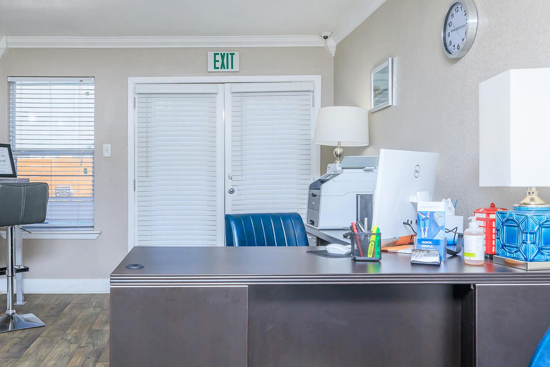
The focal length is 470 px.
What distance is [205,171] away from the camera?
15.0 feet

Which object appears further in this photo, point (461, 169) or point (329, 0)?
point (329, 0)

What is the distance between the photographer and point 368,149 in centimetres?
393

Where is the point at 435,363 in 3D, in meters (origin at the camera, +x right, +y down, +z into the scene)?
(0.55, 0.63, 1.70)

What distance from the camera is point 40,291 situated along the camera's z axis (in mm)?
4331

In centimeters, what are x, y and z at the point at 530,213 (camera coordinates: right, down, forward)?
(85, 10, 170)

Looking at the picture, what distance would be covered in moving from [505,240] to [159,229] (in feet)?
11.0

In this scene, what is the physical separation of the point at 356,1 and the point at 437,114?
1451 mm

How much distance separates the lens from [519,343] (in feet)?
5.22

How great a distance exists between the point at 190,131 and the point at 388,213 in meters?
2.93

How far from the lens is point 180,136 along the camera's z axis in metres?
4.56

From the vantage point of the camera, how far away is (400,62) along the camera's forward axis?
328cm

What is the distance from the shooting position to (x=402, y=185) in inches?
80.4

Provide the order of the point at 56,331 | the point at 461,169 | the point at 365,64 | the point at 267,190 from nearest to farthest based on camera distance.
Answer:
1. the point at 461,169
2. the point at 56,331
3. the point at 365,64
4. the point at 267,190

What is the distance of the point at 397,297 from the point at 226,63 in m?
3.40

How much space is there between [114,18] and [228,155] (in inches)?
62.4

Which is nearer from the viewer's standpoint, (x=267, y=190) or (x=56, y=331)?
(x=56, y=331)

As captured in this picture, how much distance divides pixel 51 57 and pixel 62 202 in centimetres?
140

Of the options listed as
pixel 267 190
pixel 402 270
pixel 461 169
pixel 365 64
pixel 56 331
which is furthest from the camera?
pixel 267 190

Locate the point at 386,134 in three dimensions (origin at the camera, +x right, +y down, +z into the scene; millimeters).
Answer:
(775, -339, 3503)

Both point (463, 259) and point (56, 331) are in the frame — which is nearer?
point (463, 259)

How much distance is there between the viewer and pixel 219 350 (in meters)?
1.43

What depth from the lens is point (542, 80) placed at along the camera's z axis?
1.61 metres
